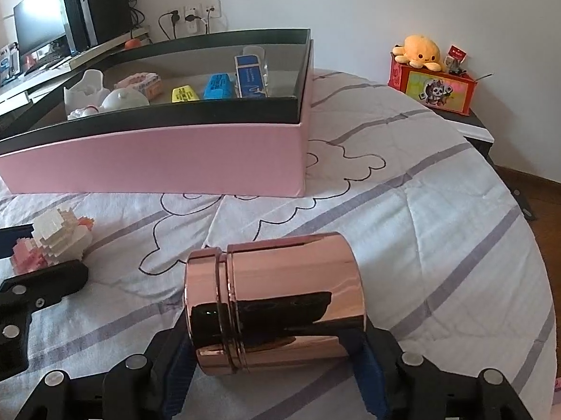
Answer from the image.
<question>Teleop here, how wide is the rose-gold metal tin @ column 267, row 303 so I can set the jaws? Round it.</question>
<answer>5 cm wide.</answer>
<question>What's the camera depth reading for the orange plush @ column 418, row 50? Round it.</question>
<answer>79 cm.</answer>
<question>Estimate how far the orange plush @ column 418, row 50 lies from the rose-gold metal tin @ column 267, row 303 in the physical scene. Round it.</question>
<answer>Best guess: 110 cm.</answer>
